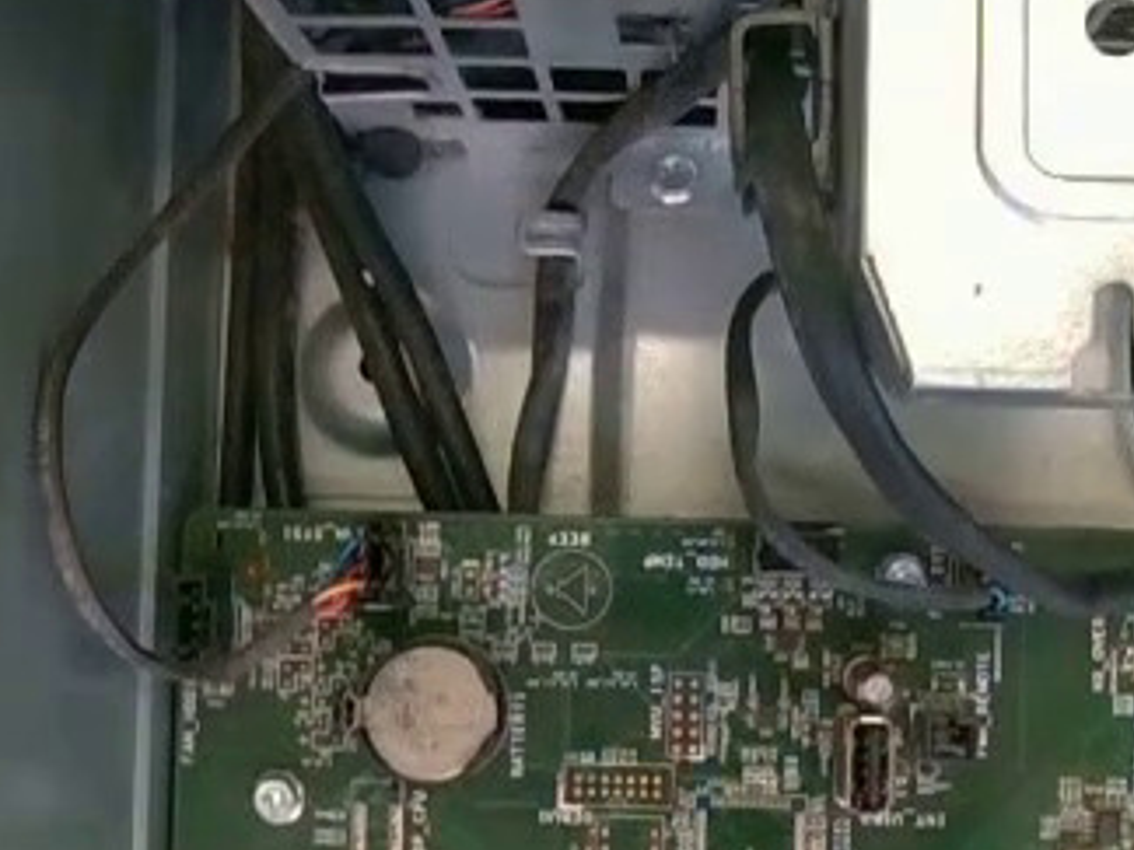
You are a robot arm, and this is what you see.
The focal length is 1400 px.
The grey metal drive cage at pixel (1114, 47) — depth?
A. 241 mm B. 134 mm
B
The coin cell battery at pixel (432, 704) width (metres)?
0.022 m
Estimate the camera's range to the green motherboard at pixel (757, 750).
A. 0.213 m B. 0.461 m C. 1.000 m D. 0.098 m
A
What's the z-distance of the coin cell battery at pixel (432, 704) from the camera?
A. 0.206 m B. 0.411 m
A
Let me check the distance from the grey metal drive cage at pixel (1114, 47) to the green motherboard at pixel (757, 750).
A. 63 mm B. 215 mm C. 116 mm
C
